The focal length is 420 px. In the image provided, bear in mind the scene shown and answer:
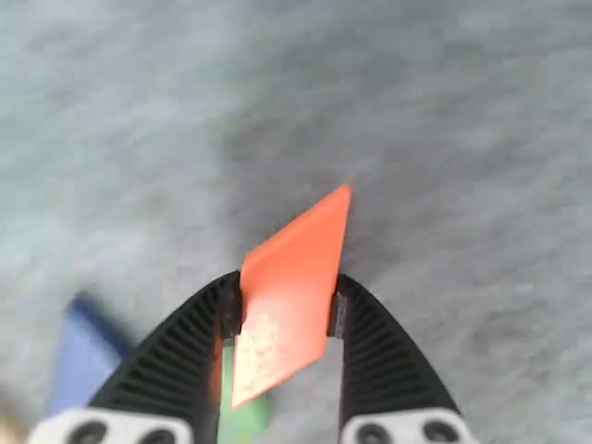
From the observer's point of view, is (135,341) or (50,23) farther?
(135,341)

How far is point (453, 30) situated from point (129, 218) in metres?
0.099

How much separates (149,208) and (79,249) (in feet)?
0.093

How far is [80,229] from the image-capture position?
0.127 meters

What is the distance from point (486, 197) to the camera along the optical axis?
0.370 feet

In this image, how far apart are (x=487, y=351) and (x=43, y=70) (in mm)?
153

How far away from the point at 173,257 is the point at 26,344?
6.9 centimetres

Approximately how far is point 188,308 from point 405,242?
0.204 feet

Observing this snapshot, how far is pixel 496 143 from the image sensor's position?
0.349 feet

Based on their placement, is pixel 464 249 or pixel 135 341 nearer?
pixel 464 249

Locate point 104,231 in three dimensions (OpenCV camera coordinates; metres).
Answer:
(-0.056, 0.004, 0.127)

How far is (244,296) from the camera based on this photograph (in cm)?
11.8

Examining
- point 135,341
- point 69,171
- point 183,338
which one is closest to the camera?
point 183,338

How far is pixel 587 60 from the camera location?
97mm

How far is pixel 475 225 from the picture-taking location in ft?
0.382

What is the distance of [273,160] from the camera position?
0.113m

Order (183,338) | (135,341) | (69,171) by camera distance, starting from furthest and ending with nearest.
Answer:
(135,341) → (69,171) → (183,338)

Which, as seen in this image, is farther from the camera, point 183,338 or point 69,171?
point 69,171

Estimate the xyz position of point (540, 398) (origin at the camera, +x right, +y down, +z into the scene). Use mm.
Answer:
(85, 62, 144)

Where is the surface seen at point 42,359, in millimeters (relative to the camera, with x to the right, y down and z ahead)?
(-89, 51, 151)

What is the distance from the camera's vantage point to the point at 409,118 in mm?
105

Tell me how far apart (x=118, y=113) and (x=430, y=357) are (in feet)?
0.394

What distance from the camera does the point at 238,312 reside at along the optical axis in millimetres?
112
